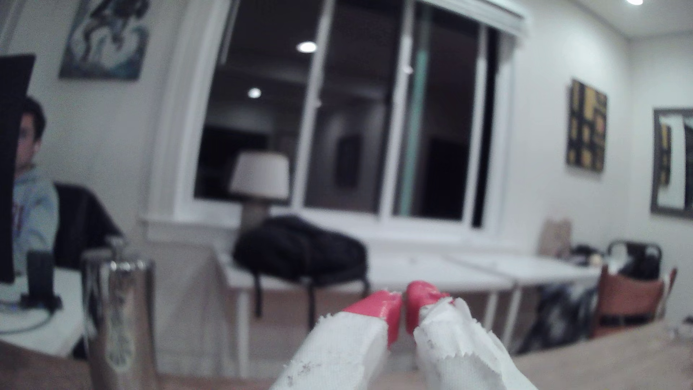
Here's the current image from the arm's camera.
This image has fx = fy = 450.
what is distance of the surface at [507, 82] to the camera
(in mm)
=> I'd estimate 2301 mm.
